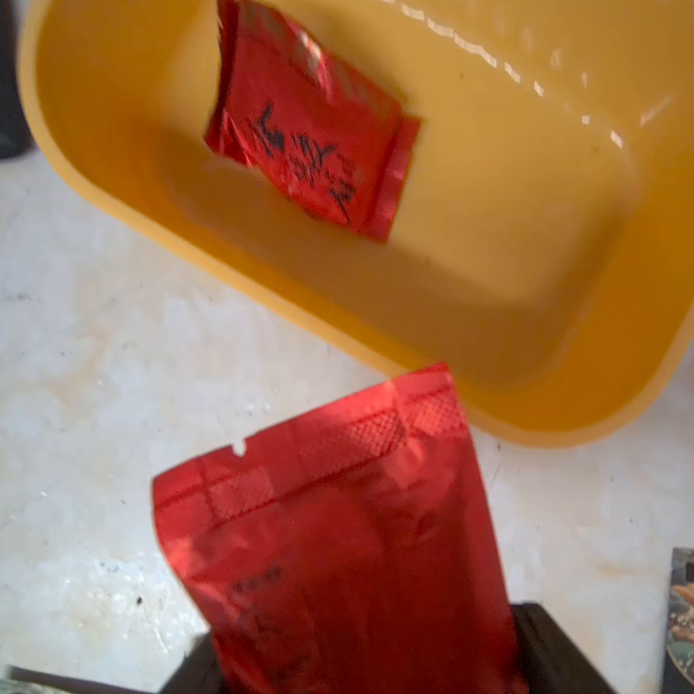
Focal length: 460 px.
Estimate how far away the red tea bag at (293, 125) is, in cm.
17.5
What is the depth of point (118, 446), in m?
0.216
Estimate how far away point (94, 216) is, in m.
0.218
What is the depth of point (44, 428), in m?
0.215
